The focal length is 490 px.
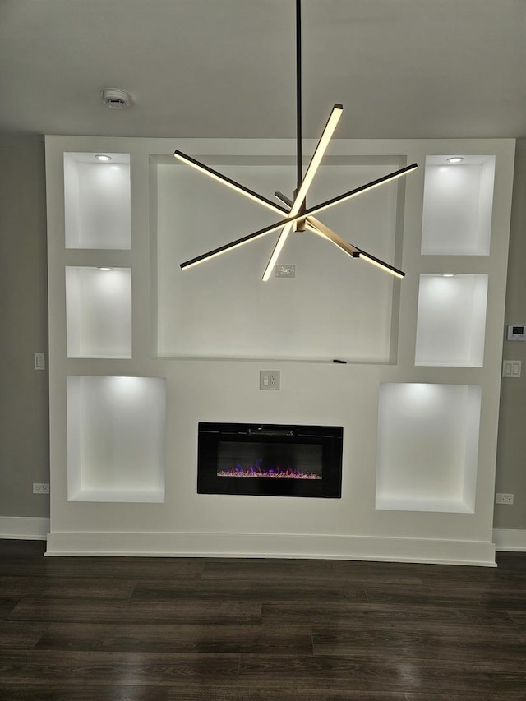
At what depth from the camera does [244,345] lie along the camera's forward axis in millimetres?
3580

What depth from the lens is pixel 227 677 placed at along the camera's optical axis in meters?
2.24

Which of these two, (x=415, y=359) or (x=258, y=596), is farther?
(x=415, y=359)

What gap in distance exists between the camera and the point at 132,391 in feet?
11.9

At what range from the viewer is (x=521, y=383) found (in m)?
3.45

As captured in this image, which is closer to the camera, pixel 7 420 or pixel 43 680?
pixel 43 680

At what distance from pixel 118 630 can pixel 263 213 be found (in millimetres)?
2754

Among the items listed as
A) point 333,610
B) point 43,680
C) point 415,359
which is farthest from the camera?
point 415,359

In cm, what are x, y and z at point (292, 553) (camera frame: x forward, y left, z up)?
(338, -20, -140)

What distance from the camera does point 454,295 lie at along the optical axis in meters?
3.50

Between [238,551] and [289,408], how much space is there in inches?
41.1

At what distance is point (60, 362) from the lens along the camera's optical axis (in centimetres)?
335

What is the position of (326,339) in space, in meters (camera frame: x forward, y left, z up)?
(3.56, -0.46, 0.08)

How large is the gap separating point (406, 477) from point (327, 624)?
1.33 metres

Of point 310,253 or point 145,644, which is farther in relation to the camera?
point 310,253

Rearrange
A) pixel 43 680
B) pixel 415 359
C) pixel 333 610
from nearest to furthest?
pixel 43 680 < pixel 333 610 < pixel 415 359

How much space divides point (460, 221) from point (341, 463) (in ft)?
6.18

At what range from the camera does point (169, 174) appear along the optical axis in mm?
3500

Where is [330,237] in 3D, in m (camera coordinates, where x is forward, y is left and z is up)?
(1.57, -0.22, 0.36)

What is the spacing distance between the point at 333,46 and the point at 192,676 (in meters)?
2.82

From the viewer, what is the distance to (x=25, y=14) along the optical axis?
1851mm

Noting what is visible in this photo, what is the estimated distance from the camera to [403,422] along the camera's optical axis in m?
3.61

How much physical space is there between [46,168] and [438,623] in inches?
143
